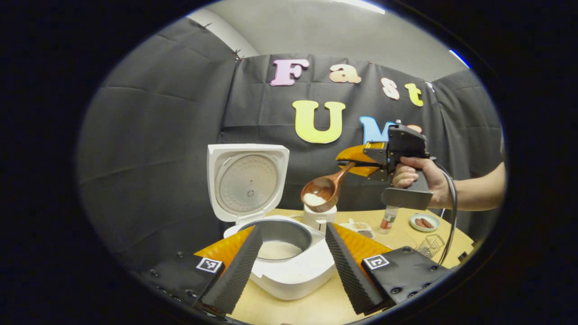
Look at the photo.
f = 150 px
Check if the point at x=288, y=104 is closer to camera than the point at x=216, y=194.
Answer:
nope
Camera distance of the toaster at x=319, y=217? Round it. Write numbers in words.
Answer:
fifty-three centimetres
What's the camera's distance to the rice cooker at x=289, y=253? Round it. Write numbers in words.
Answer:
forty-one centimetres
Distance of the point at x=235, y=80 from the lens? Round it. Write numbers in words.
Answer:
ninety-four centimetres
Report the depth value at the point at x=351, y=102. Round it. Write numbers in words.
Answer:
eighty-nine centimetres
The toaster at x=319, y=217 is how far from the point at x=351, y=102? Round it. Write numbers in words.
Answer:
ninety centimetres
